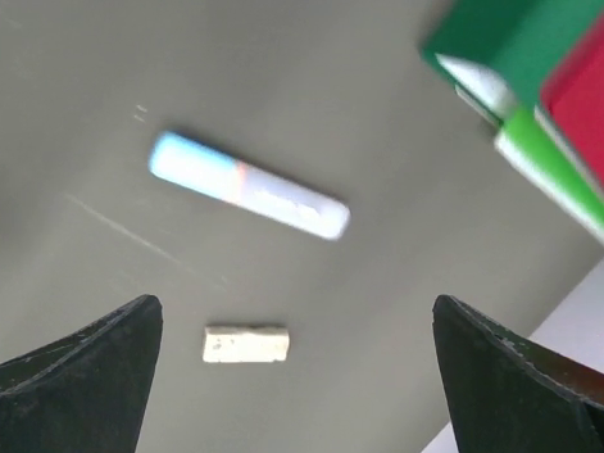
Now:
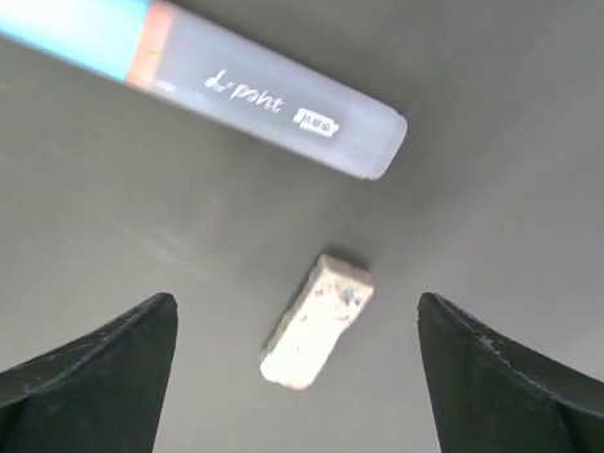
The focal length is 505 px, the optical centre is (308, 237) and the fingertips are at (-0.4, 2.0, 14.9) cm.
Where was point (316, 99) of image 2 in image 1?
[308, 201]
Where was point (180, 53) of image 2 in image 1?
[250, 185]
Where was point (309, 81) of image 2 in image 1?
[306, 193]
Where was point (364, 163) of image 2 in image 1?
[328, 231]
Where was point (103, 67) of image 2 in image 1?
[213, 194]
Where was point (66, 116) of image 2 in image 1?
[178, 215]
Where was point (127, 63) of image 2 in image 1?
[225, 191]
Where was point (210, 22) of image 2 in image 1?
[263, 170]
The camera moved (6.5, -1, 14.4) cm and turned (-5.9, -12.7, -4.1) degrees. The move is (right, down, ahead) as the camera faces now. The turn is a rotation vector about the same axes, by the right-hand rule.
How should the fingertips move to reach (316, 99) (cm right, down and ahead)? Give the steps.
Match in image 1: (308, 201)
Lens distortion: small
With the camera's turn undone = (308, 201) rotated by (5.9, 12.7, 4.1) degrees = (427, 151)
Disparity in x = 427 - 316 = 111 px
Pixels from centre = 427 - 308 = 119 px
Depth = (focal length · move right - pixels from centre · move ahead) / disparity = (505 · 6.5 - 119 · 14.4) / 111 = (3282.5 - 1713.6) / 111 = 1568.9 / 111 = 14.1 cm
Right of the camera = (x - centre x) · depth / focal length = (316 - 308) · 14.1 / 505 = 0.2 cm
Down from the camera = (y - centre y) · depth / focal length = (99 - 237) · 14.1 / 505 = -3.9 cm
Offset = (right, down, depth) - fingertips = (0.2, -3.9, 14.1) - (-0.4, 2.0, 14.9) = (0.6, -5.9, -0.8) cm
If I closed now, would that point be between the fingertips? no
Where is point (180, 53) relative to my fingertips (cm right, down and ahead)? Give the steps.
Match in image 1: (250, 185)
Lens distortion: small
With the camera's turn undone = (250, 185) rotated by (5.9, 12.7, 4.1) degrees = (368, 131)
Disparity in x = 368 - 180 = 188 px
Pixels from centre = 368 - 308 = 60 px
Depth = (focal length · move right - pixels from centre · move ahead) / disparity = (505 · 6.5 - 60 · 14.4) / 188 = (3282.5 - 864) / 188 = 2418.5 / 188 = 12.9 cm
Right of the camera = (x - centre x) · depth / focal length = (180 - 308) · 12.9 / 505 = -3.3 cm
Down from the camera = (y - centre y) · depth / focal length = (53 - 237) · 12.9 / 505 = -4.7 cm
Offset = (right, down, depth) - fingertips = (-3.3, -4.7, 12.9) - (-0.4, 2.0, 14.9) = (-2.9, -6.7, -2.0) cm
If I closed now, would that point be between the fingertips? no
